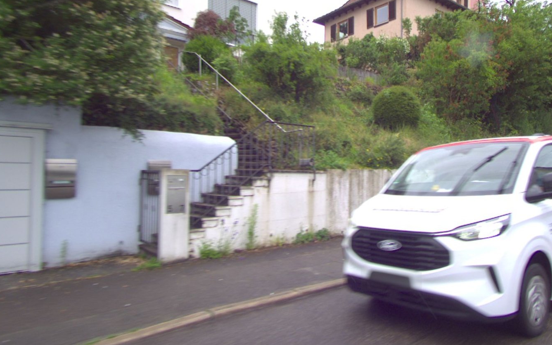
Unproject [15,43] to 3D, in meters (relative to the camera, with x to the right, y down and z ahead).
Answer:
(-3.78, -1.81, 6.18)

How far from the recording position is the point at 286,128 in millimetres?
9679

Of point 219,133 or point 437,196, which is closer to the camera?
point 437,196

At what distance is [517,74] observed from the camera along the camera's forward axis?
610 inches

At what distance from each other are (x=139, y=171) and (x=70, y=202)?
1.20 m

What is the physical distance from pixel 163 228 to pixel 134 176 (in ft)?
4.75

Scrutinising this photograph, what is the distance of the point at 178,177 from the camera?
680 centimetres

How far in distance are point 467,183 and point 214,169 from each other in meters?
5.28

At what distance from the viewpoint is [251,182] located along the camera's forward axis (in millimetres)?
7725

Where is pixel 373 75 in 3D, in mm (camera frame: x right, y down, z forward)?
(4179, -3984, 17195)

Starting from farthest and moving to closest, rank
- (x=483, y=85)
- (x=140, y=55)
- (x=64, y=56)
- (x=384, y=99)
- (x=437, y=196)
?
(x=483, y=85)
(x=384, y=99)
(x=140, y=55)
(x=64, y=56)
(x=437, y=196)

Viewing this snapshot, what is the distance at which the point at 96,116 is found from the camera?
24.7 ft

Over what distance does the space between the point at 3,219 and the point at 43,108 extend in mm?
1740

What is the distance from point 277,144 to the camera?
26.1 feet

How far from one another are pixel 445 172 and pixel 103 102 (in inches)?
236

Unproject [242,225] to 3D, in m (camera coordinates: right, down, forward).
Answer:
(-0.59, 0.94, 7.59)

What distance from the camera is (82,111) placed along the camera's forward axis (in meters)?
7.23

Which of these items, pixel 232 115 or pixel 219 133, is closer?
pixel 219 133

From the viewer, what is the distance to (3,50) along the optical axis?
17.8ft

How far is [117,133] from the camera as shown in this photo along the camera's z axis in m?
7.43

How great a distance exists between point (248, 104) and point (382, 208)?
6752 mm

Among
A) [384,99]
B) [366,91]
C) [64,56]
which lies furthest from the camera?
[366,91]

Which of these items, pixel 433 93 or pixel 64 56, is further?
pixel 433 93
